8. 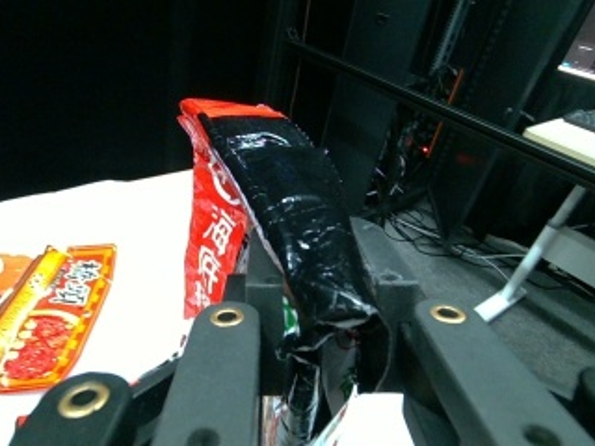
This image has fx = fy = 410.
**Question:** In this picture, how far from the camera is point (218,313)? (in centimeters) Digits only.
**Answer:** 7.1

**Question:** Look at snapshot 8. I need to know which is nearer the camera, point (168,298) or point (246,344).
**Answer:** point (246,344)

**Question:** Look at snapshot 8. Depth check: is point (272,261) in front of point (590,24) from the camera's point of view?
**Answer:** Yes.

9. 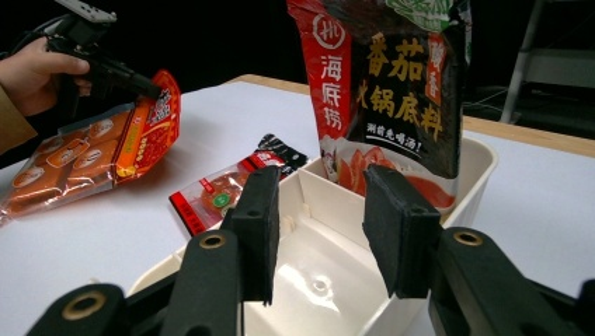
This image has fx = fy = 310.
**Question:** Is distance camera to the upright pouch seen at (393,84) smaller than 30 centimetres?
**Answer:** Yes.

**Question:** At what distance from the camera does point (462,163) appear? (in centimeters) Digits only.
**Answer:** 21.9

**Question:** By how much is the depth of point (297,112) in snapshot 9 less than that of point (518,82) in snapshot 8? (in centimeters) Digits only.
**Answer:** 88.7

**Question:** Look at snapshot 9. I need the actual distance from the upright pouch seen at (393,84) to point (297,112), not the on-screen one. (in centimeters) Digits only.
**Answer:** 32.7

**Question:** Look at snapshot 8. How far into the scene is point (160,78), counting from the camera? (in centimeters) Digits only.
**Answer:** 133.0

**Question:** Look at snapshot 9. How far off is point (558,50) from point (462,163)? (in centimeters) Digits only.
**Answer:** 155.2

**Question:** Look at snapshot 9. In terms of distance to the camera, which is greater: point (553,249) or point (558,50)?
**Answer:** point (558,50)

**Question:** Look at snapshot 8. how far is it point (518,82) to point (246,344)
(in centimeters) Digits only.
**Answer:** 160.0

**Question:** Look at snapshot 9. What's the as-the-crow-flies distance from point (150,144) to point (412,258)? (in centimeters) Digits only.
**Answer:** 36.4

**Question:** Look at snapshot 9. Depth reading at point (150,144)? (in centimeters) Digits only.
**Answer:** 37.0

